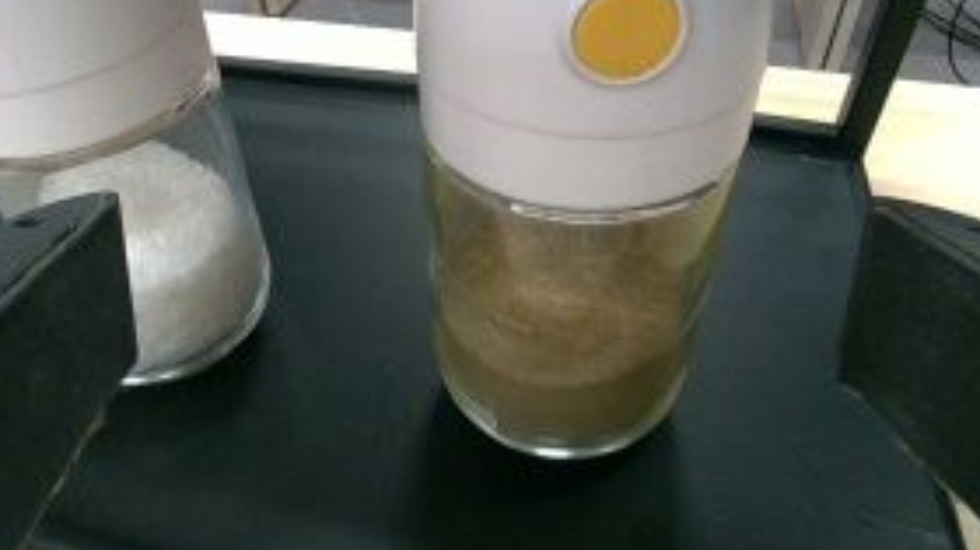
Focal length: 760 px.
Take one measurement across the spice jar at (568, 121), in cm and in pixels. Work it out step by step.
True span ≈ 5.3 cm
Edge pixels: (423, 96), (740, 152)
Apparent span = sqrt((740 - 423)^2 + (152 - 96)^2) = 322 px
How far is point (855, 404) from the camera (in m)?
0.186
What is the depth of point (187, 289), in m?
0.178
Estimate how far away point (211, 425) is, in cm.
19.1
